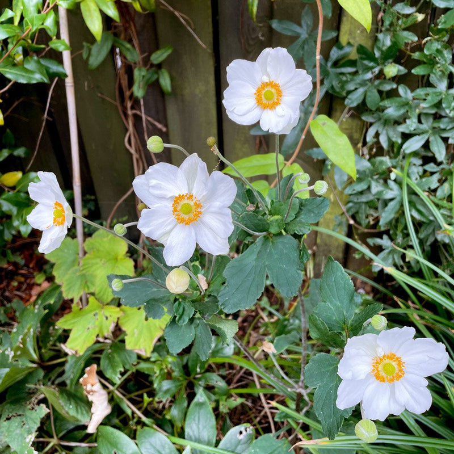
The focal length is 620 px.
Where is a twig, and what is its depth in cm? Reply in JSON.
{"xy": [43, 123], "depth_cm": 72.5}
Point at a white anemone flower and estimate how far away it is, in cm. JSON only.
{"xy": [389, 373], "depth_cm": 41.5}
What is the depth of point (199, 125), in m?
0.71
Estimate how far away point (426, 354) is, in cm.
41.2
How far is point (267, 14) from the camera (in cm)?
62.6
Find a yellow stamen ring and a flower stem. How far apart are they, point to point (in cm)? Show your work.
Yellow stamen ring: pixel (186, 209), depth ≈ 41.8 cm
Flower stem: pixel (123, 239), depth ≈ 44.8 cm
Offset in the image plane ≈ 5.2 cm
Depth offset = 44.8 − 41.8 = 3.0 cm
Distance = √(offset in the image plane² + depth offset²) = √(5.2² + 3.0²) = 6.0 cm
